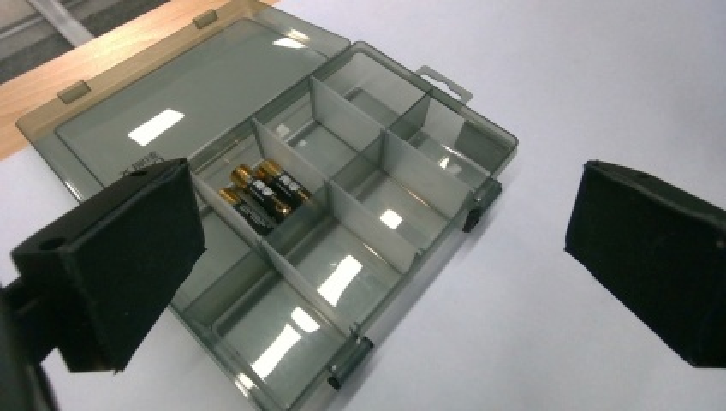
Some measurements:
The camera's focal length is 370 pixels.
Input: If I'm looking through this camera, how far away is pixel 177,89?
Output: 11.1 inches.
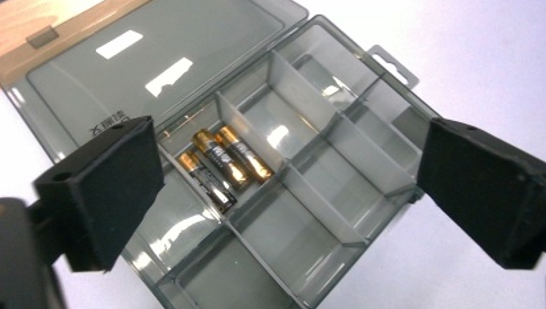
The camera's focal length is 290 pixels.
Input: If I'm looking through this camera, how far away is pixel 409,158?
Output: 8.7 inches.
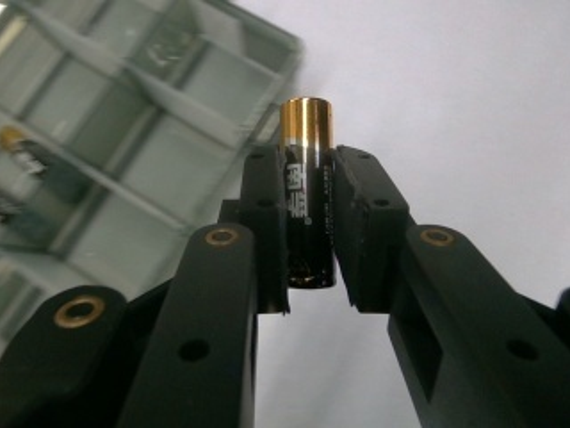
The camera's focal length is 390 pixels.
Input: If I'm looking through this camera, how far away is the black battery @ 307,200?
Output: 4.2 inches.
